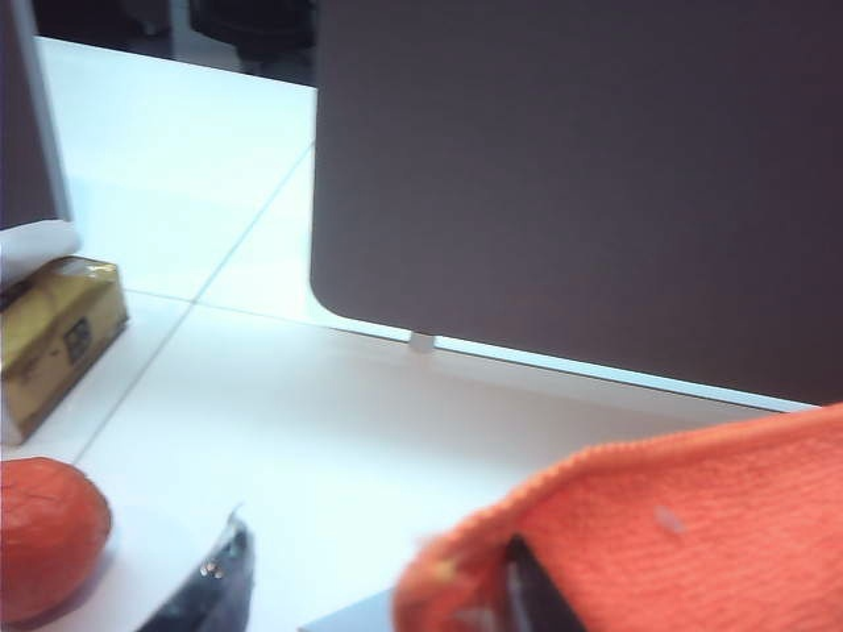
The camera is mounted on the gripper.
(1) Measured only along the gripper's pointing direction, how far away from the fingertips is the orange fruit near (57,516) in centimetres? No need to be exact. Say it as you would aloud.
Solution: Thirteen centimetres.
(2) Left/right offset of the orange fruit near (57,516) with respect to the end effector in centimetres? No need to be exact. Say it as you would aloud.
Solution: Left sixteen centimetres.
